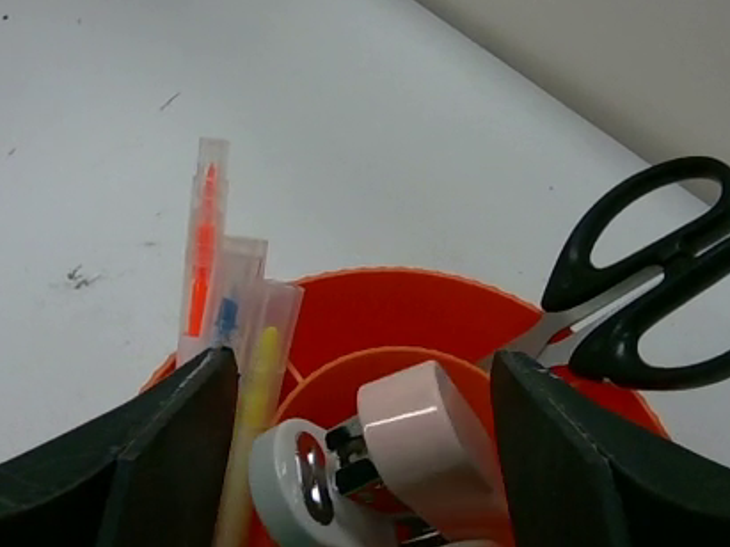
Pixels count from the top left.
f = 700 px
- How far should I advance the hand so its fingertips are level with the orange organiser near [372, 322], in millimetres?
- About 50 mm.
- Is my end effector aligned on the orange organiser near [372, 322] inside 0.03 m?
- no
